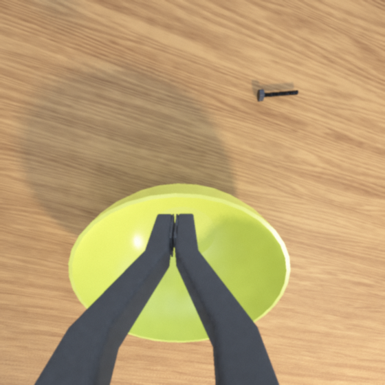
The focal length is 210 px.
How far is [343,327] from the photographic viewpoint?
0.38 metres

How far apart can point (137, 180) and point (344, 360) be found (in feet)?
1.84

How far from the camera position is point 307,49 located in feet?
0.56

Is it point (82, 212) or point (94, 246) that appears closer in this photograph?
point (94, 246)

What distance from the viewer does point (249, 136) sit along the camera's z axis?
0.20 meters

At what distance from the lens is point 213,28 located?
162 mm

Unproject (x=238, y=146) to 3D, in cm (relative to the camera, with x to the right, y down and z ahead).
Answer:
(4.5, -4.5, 20.8)

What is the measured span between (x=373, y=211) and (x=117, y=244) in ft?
0.98

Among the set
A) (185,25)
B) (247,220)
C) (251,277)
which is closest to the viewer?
(185,25)

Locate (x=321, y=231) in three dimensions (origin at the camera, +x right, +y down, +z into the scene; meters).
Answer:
(0.161, 0.049, 0.265)

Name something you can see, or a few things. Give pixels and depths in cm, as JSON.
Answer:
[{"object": "bolt", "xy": [273, 94], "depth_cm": 18.0}, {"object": "bowl", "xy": [218, 241], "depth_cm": 26.1}]

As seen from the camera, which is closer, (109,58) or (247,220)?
(109,58)

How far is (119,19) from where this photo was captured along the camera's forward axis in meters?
0.16

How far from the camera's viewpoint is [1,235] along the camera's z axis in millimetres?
255

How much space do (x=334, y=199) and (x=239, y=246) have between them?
120 millimetres

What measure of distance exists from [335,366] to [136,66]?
0.65 m

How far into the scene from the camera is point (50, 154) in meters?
0.21

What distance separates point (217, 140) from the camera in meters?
0.20
